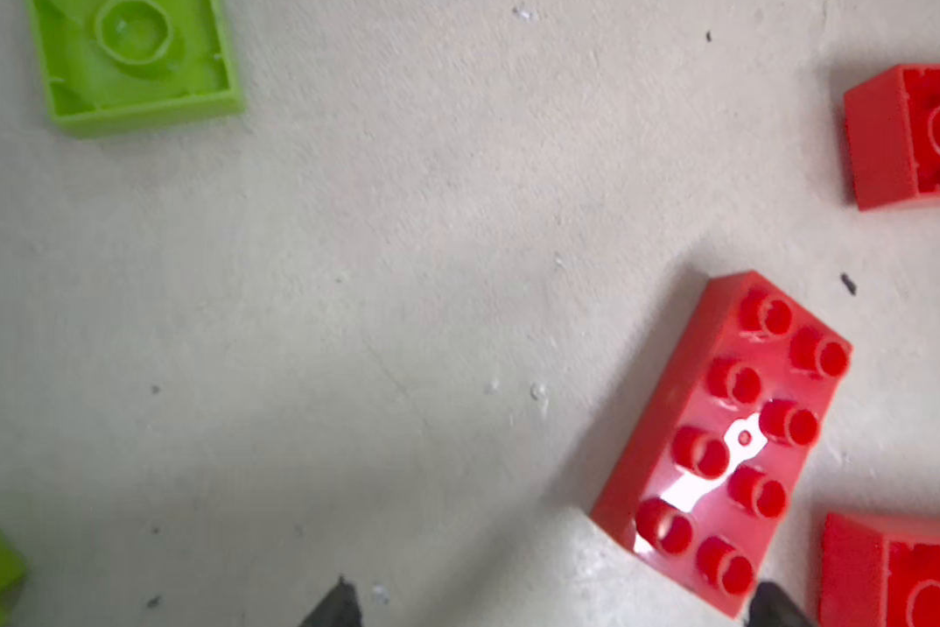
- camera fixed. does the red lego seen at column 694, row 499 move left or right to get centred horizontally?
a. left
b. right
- a
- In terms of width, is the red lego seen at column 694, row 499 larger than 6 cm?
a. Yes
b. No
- b
